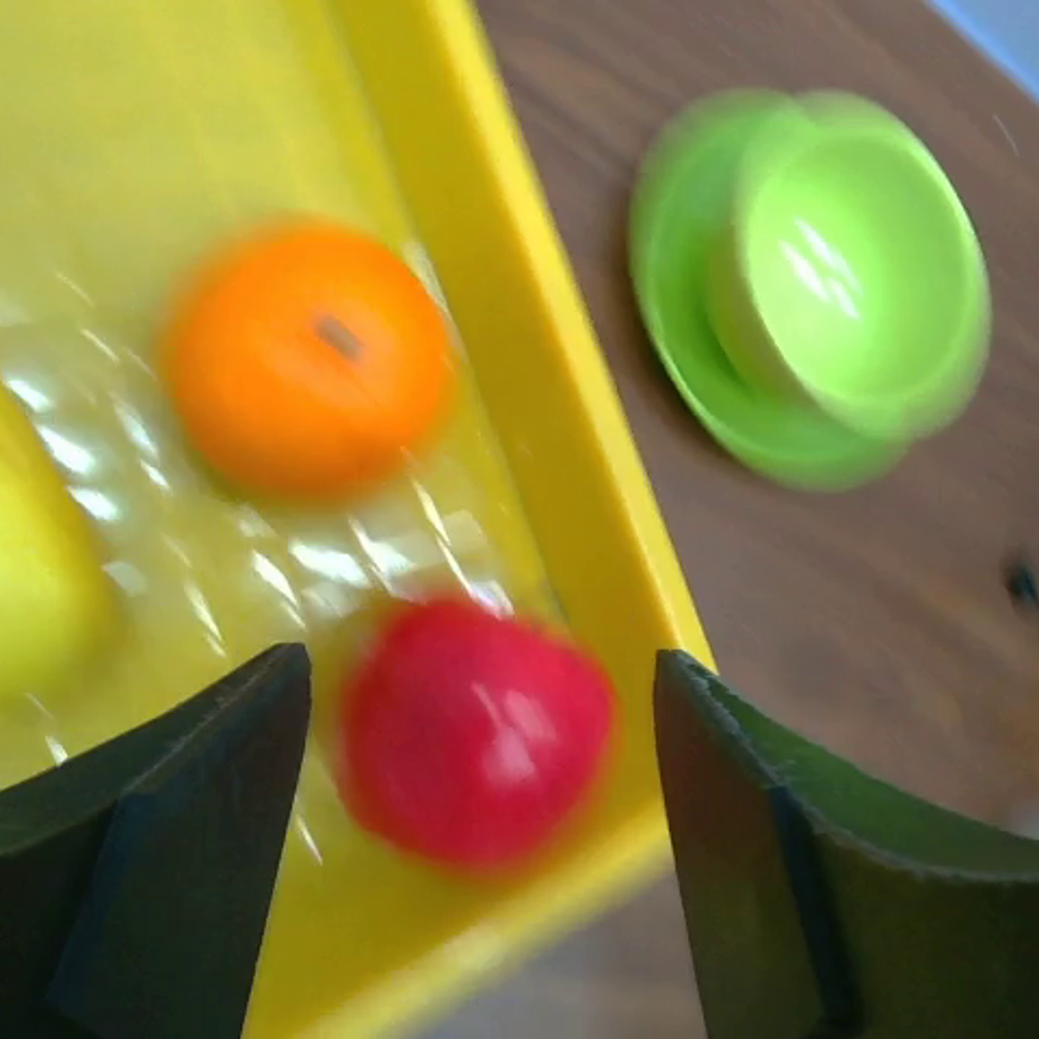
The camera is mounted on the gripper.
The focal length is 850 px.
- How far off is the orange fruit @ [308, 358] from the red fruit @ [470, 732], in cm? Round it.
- 10 cm
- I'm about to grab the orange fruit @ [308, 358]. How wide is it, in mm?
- 74 mm
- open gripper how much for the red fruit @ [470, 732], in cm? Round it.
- 7 cm
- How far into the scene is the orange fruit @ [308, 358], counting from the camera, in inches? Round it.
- 8 in
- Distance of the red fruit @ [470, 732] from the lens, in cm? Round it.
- 21 cm
